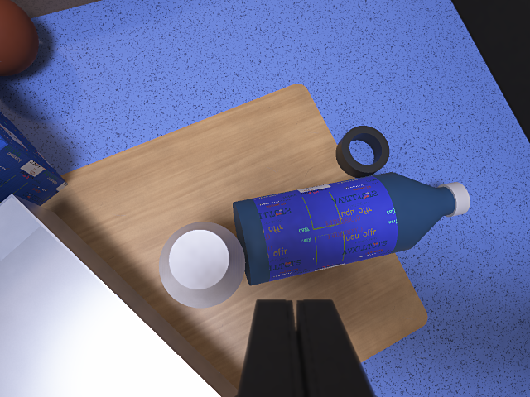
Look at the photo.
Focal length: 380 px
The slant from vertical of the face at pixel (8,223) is 0 degrees.
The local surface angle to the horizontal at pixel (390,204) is 5 degrees.
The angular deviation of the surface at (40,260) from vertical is 90 degrees.
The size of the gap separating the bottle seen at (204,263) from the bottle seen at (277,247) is 0.5 cm.
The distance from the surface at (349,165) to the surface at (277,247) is 12.3 cm.
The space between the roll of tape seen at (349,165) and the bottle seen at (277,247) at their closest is 1.0 cm.
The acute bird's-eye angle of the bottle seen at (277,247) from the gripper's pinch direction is 13 degrees.
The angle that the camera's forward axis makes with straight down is 15 degrees.
